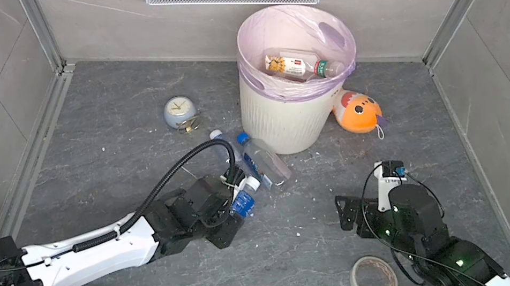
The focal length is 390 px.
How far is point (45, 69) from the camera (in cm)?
122.4
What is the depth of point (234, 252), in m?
0.866
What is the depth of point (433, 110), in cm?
111.4
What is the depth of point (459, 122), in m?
1.146
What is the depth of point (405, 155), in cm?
102.1
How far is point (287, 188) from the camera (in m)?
0.959
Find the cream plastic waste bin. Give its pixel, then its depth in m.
(294, 126), 0.906 m
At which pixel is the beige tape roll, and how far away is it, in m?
(374, 281), 0.826 m
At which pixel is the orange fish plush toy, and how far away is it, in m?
(360, 114), 0.986 m
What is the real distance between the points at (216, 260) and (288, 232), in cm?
17.4
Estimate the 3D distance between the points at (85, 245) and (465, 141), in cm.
105.3
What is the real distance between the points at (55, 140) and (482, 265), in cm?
97.4
